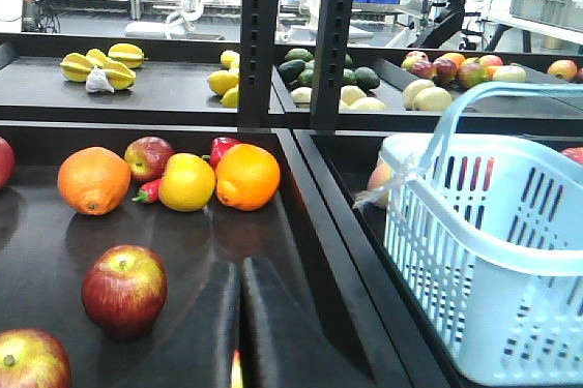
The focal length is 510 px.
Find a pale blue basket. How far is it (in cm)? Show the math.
Position in the image: (479, 293)
Edge pixels: (472, 89), (472, 381)
Apparent size = 381 - 89 = 292 px
True size ≈ 25.5 cm
Distance = focal length · true size / apparent size = 510 · 25.5 / 292 = 44.5 cm
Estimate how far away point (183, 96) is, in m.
1.269
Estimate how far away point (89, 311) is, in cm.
46.5
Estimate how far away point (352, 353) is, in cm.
42.6
